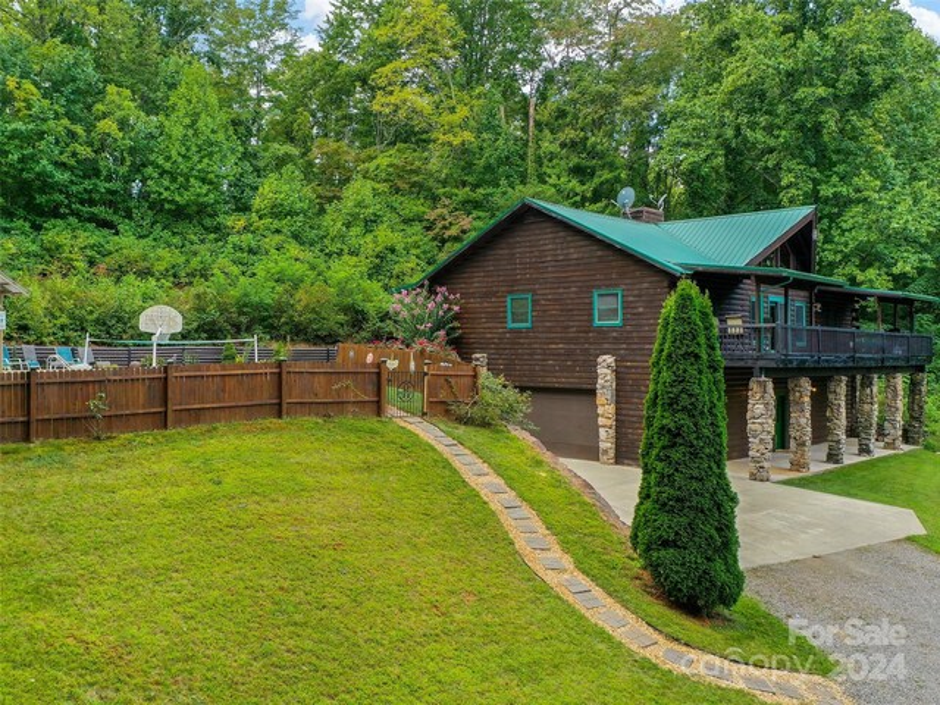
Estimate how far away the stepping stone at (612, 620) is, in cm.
765.8
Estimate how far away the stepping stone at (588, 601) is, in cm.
796.5
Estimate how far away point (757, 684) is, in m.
7.03
